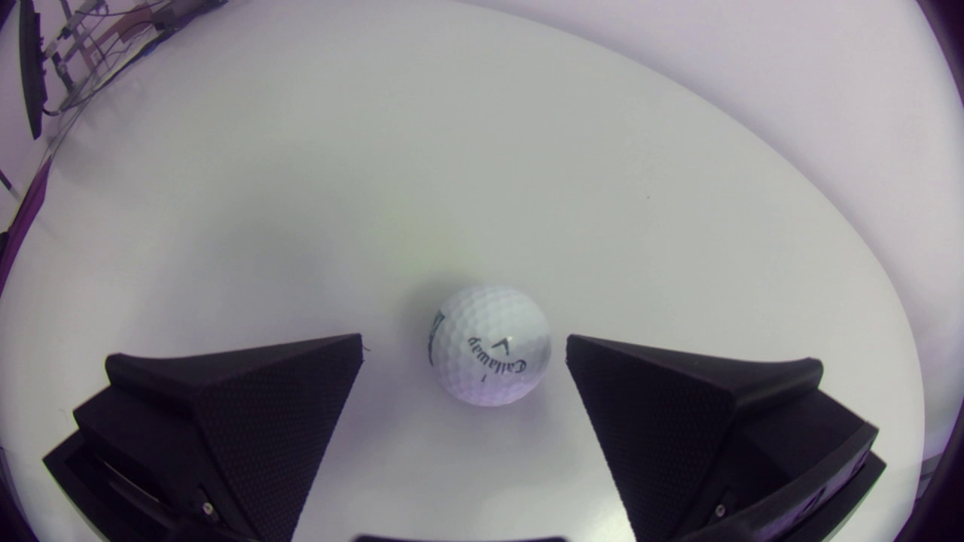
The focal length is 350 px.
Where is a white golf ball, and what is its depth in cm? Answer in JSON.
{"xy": [490, 347], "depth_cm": 10.0}
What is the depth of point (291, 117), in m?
0.21
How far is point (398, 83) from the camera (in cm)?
22.6
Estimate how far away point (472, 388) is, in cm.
10.2
